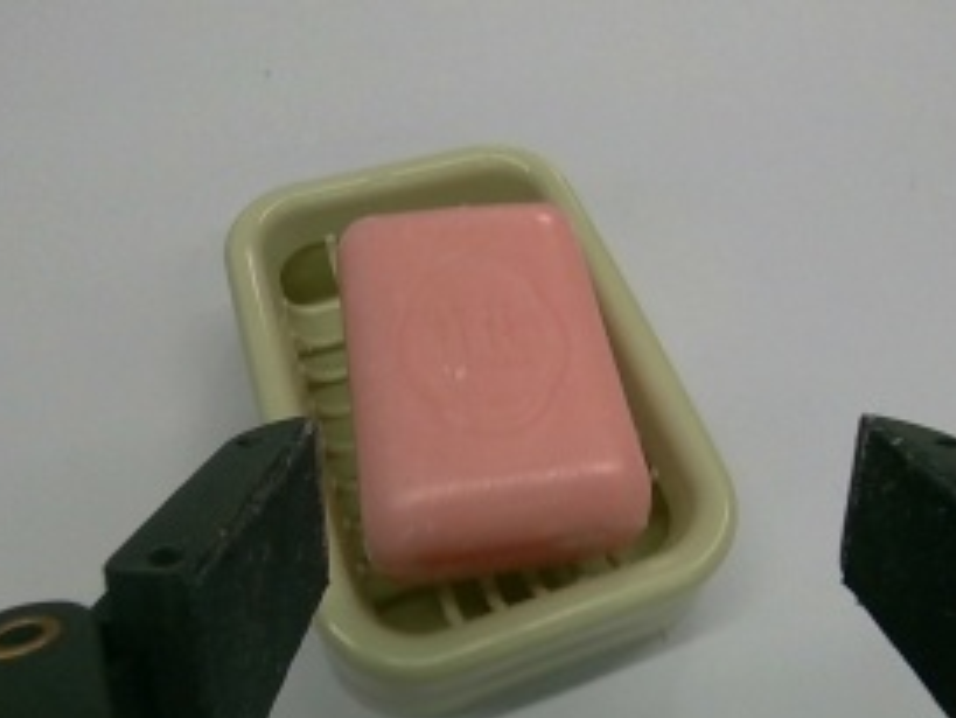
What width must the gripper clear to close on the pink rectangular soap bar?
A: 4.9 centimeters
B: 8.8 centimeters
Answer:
A
